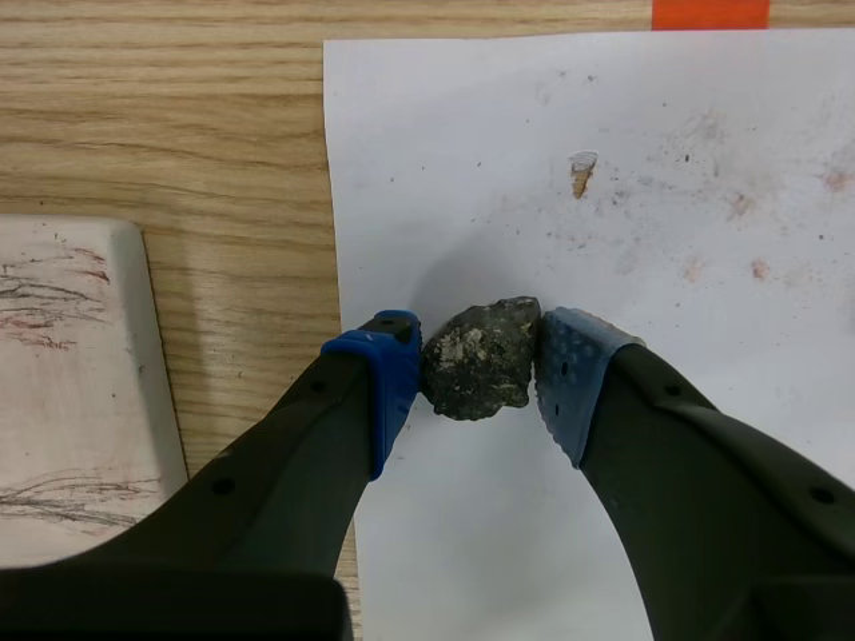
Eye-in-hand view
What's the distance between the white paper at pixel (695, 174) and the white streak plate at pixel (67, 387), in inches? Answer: 5.6 in
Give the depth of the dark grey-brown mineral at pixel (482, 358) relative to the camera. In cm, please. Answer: 12.4 cm
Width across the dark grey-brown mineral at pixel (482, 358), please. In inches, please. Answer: 1.1 in
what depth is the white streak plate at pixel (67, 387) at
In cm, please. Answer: 11.7 cm
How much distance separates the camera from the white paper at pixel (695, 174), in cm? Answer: 10.3 cm
